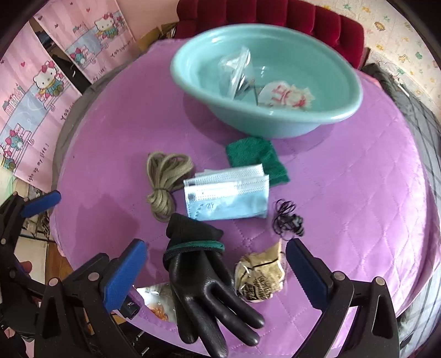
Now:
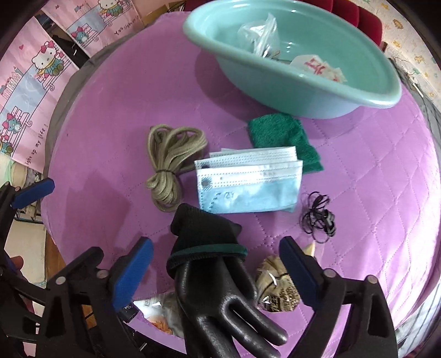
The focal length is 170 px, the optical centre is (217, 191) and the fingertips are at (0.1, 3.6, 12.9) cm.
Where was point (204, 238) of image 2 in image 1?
[190, 237]
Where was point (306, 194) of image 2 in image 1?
[275, 202]
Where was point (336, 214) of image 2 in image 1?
[305, 217]
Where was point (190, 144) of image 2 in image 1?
[180, 167]
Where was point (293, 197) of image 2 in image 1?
[263, 205]
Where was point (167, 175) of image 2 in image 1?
[163, 192]
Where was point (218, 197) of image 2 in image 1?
[201, 208]
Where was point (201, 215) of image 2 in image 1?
[188, 221]
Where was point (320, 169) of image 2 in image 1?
[288, 180]
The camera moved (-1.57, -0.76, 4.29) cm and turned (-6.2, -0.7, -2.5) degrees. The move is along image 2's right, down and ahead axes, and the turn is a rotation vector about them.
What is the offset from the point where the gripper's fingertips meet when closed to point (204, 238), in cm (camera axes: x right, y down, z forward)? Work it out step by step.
In image 1: (190, 237)
Lens distortion: small
Corrected for the turn = (190, 237) rotated by (6.2, 0.7, 2.5) degrees = (191, 217)
Parallax in y = 217 − 238 = -21 px
Pixels from centre = 217 − 191 = 26 px
Depth = (focal length × move down − pixels from centre × move ahead) ÷ parallax = (170 × (-0.76) − 26 × 4.29) ÷ (-21) = (-129.2 − 111.54) ÷ (-21) = -240.74 ÷ (-21) = 11.5 cm
Right of the camera = (x − centre x) × depth ÷ focal length = (204 − 217) × 11.5 ÷ 170 = -0.9 cm
Down from the camera = (y − centre y) × depth ÷ focal length = (238 − 191) × 11.5 ÷ 170 = 3.2 cm
From the fingertips = (right, down, depth) − fingertips = (-0.9, 3.2, 11.5) − (0.1, 3.6, 12.9) = (-1.0, -0.4, -1.4) cm
Would the fingertips close on that exact spot? yes
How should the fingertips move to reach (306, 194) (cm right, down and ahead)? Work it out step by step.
In image 1: (275, 202)
Lens distortion: too large to triangulate
Depth by eye ≈ 15.7 cm
Right of the camera ≈ 9.1 cm
Down from the camera ≈ 0.3 cm
From the fingertips = (right, down, depth) − fingertips = (9.1, 0.3, 15.7) − (0.1, 3.6, 12.9) = (9.0, -3.3, 2.8) cm
Would the fingertips close on that exact spot? no
